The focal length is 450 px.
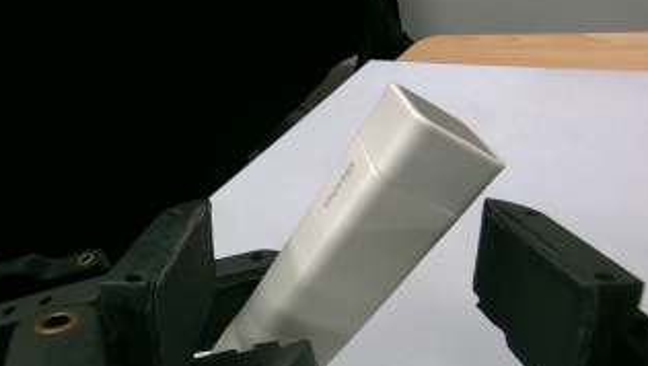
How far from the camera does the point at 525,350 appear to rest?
8.2 cm

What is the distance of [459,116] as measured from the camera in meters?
0.38

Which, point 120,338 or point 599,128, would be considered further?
point 599,128

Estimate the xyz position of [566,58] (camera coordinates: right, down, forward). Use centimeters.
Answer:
(22.4, -11.5, 42.5)

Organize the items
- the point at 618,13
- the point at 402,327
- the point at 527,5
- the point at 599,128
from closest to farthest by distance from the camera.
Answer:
the point at 402,327
the point at 599,128
the point at 618,13
the point at 527,5

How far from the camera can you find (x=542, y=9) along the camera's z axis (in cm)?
141.2

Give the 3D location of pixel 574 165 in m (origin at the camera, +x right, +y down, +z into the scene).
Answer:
(0.160, -0.011, 0.292)

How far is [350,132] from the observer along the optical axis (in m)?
0.43

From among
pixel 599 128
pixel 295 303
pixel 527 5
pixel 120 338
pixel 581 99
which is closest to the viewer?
pixel 120 338

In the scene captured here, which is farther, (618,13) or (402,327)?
(618,13)

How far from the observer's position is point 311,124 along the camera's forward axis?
18.49 inches

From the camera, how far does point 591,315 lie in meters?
0.07

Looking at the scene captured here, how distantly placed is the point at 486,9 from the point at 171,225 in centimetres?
166.5

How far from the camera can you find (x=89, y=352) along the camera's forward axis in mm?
59

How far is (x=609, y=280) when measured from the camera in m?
0.07

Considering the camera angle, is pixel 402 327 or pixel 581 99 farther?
pixel 581 99

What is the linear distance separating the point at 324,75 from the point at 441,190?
1.64 meters

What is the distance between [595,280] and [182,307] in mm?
65

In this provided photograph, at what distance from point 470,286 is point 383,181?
19.8 centimetres

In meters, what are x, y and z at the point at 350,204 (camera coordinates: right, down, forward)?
(0.005, 0.004, 0.079)

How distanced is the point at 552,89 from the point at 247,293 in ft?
1.11

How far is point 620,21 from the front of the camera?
4.259 feet

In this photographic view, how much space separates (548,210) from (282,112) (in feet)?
4.33
